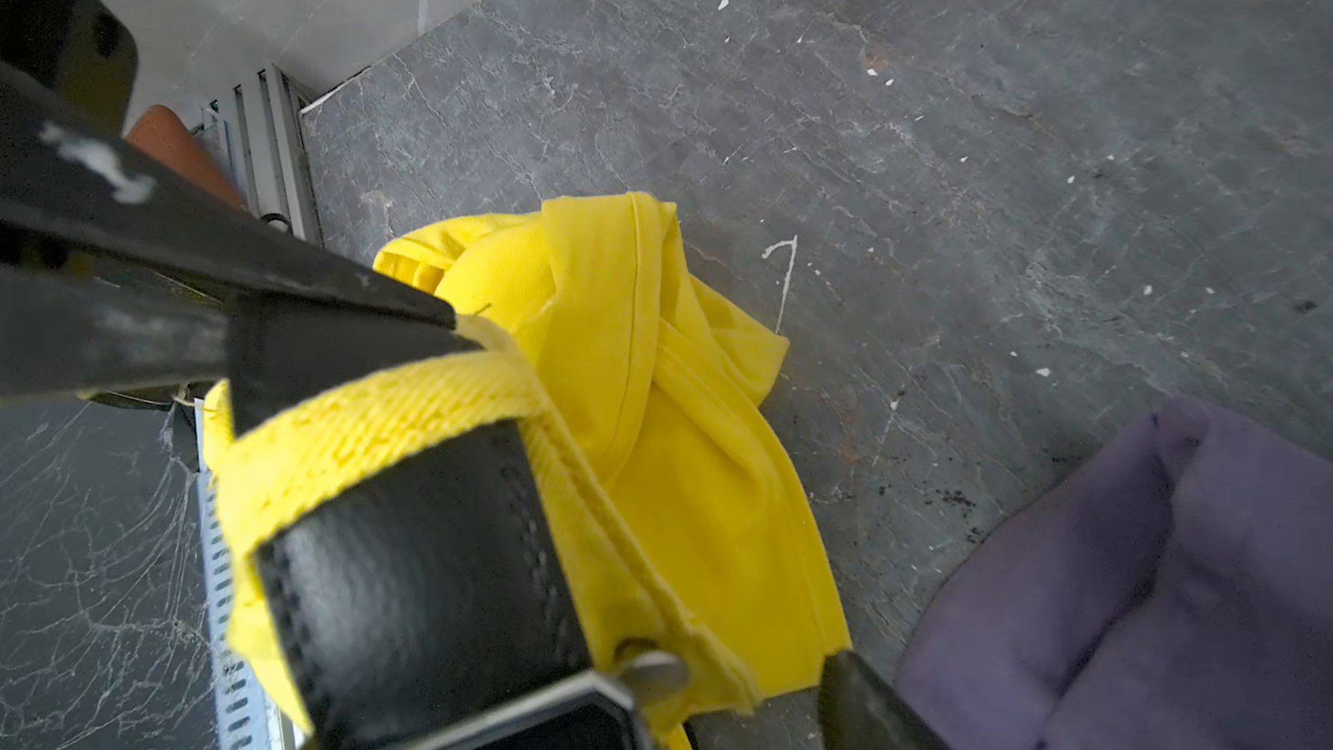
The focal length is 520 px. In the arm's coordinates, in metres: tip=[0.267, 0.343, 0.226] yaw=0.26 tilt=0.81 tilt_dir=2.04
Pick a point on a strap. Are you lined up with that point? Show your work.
Strap: pixel (415, 583)
Spot straight below the gripper: (635, 672)
Error right in the image ≈ -0.021 m
Error up in the image ≈ 0.016 m
Image right, in the arm's axes = (cos(yaw), sin(yaw)) = (cos(0.26), sin(0.26)) = (0.966, 0.257)
Image up, in the arm's axes = (-sin(yaw), cos(yaw)) = (-0.257, 0.966)
Move = error right * image right + error up * image up = -0.021 * (0.966, 0.257) + 0.016 * (-0.257, 0.966) = (-0.024, 0.010) m
New position = tip + move = (0.267, 0.343) + (-0.024, 0.010) = (0.243, 0.353) m
Length of the move = sqrt((-0.024)^2 + 0.010^2) = 0.026 m
Lined up (within 0.02 m)? 0.026 >= 0.02, so no
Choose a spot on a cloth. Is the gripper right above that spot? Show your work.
Cloth: pixel (1148, 663)
Spot straight below the gripper: (635, 672)
Error right in the image ≈ 0.188 m
Error up in the image ≈ -0.018 m
Image right, in the arm's axes = (cos(yaw), sin(yaw)) = (cos(0.26), sin(0.26)) = (0.966, 0.257)
Image up, in the arm's axes = (-sin(yaw), cos(yaw)) = (-0.257, 0.966)
Move = error right * image right + error up * image up = 0.188 * (0.966, 0.257) + (-0.018) * (-0.257, 0.966) = (0.186, 0.031) m
New position = tip + move = (0.267, 0.343) + (0.186, 0.031) = (0.453, 0.374) m
Length of the move = sqrt(0.186^2 + 0.031^2) = 0.189 m
Lined up (within 0.02 m)? 0.189 >= 0.02, so no
